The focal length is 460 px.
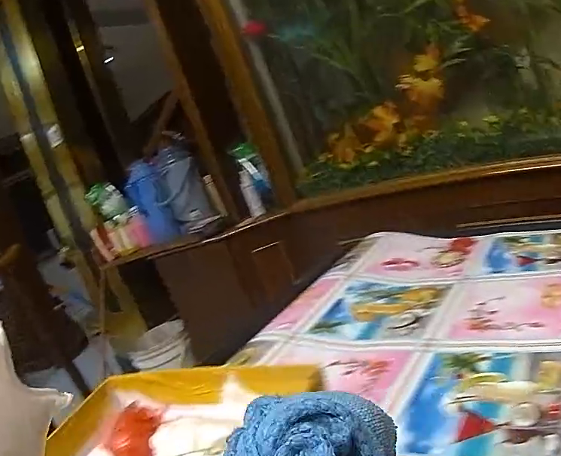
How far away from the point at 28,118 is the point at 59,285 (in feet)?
7.008

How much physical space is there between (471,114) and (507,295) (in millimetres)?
992

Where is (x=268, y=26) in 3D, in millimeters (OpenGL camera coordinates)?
(-44, 715, -1511)

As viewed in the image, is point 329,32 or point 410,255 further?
point 329,32

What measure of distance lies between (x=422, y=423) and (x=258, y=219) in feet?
4.475

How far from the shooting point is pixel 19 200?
3888mm

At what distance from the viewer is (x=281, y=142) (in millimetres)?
1611

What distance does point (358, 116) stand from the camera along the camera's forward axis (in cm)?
145.6

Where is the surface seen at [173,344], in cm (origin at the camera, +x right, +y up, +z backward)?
(-47.0, -49.2, -193.7)

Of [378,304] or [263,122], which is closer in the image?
[378,304]

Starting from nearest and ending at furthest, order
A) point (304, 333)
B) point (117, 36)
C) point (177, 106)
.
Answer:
point (304, 333), point (177, 106), point (117, 36)

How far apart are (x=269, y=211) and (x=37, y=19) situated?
166.9cm

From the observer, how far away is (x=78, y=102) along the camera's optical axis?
218.1 centimetres

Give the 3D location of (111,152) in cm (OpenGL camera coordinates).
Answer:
(-86.0, 42.8, -228.7)

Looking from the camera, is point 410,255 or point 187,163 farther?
point 187,163

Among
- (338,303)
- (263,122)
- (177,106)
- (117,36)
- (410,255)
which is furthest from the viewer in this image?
(117,36)

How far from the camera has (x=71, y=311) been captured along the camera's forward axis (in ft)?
11.796

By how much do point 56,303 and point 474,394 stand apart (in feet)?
12.449

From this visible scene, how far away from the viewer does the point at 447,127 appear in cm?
131.0

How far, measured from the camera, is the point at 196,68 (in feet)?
5.579

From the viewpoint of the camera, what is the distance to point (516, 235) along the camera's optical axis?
579mm

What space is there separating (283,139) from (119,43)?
3570 mm

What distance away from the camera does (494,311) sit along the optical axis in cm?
40.5
